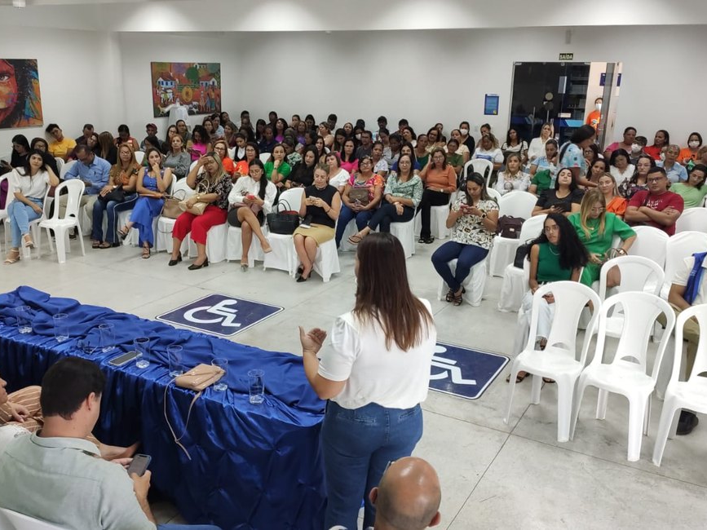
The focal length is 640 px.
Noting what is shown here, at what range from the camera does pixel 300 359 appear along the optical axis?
312 centimetres

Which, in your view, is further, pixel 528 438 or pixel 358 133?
pixel 358 133

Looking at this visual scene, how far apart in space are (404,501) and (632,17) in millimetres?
8510

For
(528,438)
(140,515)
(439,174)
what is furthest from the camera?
(439,174)

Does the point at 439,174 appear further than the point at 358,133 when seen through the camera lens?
No

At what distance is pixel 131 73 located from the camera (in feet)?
38.8

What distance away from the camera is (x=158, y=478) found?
3.00 m

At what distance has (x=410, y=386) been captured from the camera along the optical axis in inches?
90.0

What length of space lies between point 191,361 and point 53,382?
102cm

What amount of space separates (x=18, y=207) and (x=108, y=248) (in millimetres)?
1126

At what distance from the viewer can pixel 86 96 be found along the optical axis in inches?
431

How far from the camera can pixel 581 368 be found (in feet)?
12.6

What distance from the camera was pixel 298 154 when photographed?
8.95m

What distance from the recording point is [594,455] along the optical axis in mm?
3707

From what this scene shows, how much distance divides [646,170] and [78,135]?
8.84 m

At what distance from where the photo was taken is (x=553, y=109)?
1184 centimetres

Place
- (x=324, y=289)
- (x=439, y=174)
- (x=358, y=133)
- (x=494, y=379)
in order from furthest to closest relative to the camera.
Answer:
(x=358, y=133)
(x=439, y=174)
(x=324, y=289)
(x=494, y=379)

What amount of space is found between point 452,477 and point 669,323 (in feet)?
5.12

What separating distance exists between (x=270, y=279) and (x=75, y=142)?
5458mm

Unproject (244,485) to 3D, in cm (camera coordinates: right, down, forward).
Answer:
(-47, 95, 275)

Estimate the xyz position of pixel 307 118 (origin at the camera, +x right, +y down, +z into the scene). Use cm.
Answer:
(-96, -301, 1316)

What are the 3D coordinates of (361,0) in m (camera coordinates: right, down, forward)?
(0.12, -3.99, 9.70)

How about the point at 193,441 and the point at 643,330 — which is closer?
the point at 193,441
